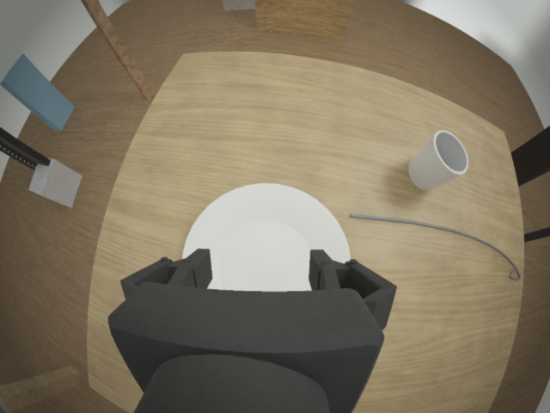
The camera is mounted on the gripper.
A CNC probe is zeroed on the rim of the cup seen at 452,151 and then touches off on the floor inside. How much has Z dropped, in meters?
0.082
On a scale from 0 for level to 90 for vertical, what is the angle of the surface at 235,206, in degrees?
15
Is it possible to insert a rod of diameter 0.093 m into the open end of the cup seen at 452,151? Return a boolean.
False
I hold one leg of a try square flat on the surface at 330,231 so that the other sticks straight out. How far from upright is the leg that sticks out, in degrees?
15
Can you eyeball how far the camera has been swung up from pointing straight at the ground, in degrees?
15
